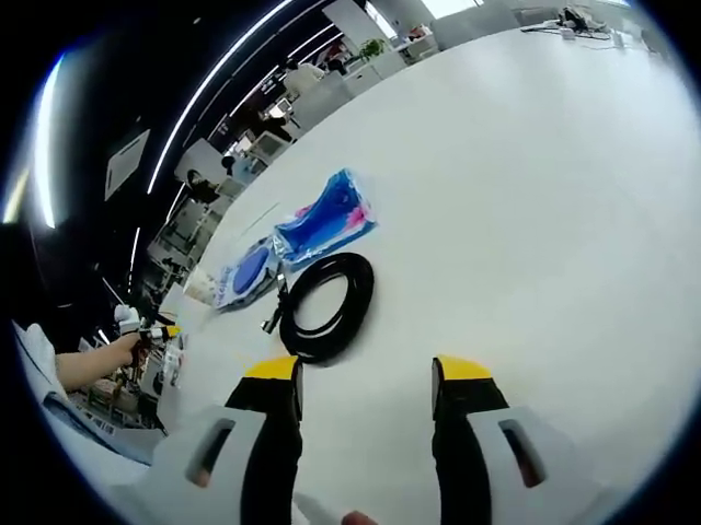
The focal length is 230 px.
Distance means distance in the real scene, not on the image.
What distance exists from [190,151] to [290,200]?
19.467ft

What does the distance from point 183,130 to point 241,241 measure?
18.607 ft

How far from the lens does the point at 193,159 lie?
13.442ft

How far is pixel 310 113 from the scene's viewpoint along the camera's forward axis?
4.497 ft

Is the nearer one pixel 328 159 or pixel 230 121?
pixel 328 159

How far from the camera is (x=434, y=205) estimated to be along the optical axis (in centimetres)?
19.5

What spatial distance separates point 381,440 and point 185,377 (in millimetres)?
513

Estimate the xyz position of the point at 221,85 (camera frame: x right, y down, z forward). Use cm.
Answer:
(-319.1, -388.4, 344.3)

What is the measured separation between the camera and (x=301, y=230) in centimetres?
28.4

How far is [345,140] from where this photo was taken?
0.47 meters

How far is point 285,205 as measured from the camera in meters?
0.45

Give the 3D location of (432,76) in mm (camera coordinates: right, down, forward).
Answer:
(180, -465, 442)

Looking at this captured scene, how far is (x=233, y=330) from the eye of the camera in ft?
0.99

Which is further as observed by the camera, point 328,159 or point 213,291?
point 328,159

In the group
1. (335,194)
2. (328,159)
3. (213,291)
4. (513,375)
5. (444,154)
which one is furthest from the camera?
(328,159)

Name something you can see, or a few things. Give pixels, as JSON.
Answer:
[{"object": "coiled black cable", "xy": [325, 306]}]

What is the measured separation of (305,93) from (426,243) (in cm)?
164.1

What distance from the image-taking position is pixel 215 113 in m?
3.90
